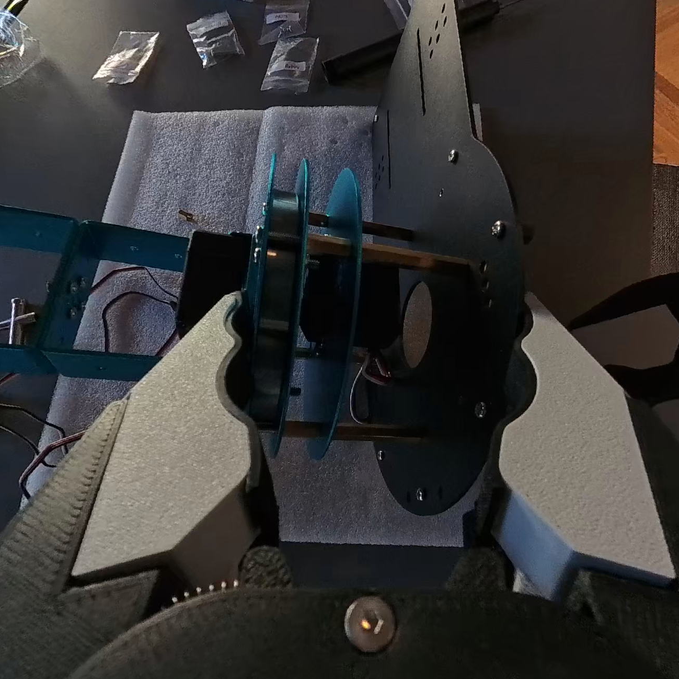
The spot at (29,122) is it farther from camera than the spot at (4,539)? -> yes
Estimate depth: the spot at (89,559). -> 66 mm
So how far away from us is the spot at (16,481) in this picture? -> 279 mm
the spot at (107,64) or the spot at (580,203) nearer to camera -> the spot at (580,203)
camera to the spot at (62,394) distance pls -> 291 mm
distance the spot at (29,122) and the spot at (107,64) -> 83 mm
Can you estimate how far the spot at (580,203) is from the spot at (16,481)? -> 406 mm
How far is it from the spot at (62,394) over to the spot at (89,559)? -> 264 mm
